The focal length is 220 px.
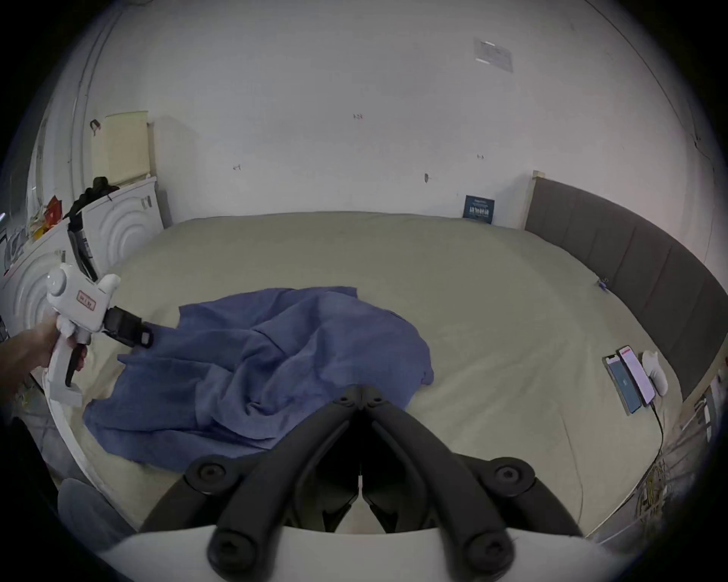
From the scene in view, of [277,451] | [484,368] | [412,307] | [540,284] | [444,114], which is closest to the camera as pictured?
[277,451]

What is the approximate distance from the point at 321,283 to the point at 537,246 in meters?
0.835

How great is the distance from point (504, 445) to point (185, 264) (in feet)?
2.619

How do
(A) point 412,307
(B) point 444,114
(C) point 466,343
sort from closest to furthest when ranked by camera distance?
1. (C) point 466,343
2. (A) point 412,307
3. (B) point 444,114

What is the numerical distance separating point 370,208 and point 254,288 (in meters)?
0.781

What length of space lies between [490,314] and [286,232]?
651 mm

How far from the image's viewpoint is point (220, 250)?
567mm

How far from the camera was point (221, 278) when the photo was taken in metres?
0.428

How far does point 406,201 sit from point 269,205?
0.708 meters

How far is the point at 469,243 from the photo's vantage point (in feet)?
2.154

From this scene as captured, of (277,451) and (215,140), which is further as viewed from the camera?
(215,140)

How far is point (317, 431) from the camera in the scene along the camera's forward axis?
67 millimetres

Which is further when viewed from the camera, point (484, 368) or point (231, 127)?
point (231, 127)

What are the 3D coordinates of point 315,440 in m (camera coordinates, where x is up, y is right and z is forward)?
(-0.052, -0.017, 0.062)

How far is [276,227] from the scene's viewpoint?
74.7 centimetres

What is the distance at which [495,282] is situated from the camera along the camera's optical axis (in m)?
0.450

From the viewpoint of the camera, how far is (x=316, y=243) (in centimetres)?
60.0

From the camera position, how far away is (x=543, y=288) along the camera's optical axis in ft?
1.391

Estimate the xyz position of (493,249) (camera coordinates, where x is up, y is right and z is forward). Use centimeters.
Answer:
(13.7, 42.4, 61.8)

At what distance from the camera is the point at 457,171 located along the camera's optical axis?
88.8 cm

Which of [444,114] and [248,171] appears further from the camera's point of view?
[248,171]

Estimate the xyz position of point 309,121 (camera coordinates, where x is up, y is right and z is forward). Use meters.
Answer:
(0.788, -0.252, 0.778)

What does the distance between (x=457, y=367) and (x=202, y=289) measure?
0.512 meters
